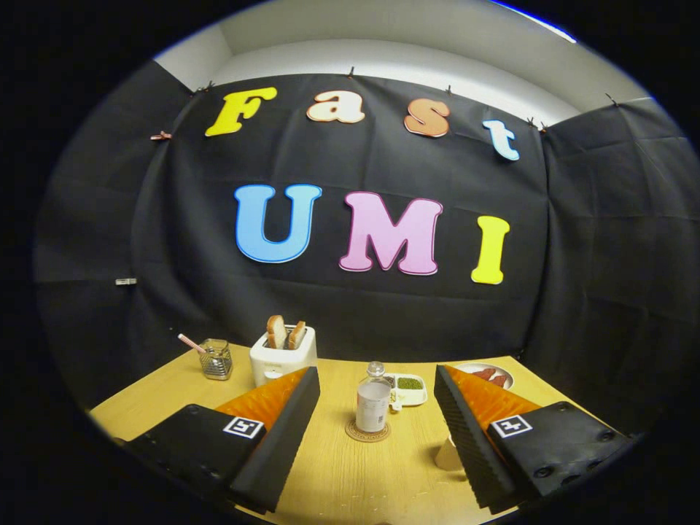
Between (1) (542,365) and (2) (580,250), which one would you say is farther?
(1) (542,365)

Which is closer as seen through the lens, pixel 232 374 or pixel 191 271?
pixel 232 374

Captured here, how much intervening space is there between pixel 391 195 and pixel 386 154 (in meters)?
0.202

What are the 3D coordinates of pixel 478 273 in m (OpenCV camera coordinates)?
(0.501, 0.048, 0.838)

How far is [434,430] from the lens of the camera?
1.175 ft

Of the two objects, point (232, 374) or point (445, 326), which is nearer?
point (232, 374)

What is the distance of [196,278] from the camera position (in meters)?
0.765

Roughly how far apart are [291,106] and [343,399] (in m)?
1.217

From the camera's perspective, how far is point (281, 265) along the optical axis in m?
0.791

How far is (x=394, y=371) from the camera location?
2.127ft

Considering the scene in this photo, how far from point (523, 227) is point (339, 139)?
0.902 meters

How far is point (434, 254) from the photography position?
81.9 cm

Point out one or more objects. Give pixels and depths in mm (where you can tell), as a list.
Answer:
- small pale cup [448,456]
- round woven brown coaster [369,437]: 346 mm
- round stopper [376,369]: 364 mm

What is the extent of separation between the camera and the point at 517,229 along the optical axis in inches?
33.75

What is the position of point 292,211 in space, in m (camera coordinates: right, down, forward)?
(-0.201, -0.200, 0.795)

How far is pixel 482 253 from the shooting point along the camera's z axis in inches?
33.06

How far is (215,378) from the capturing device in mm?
478

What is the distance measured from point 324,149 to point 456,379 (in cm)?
90.8
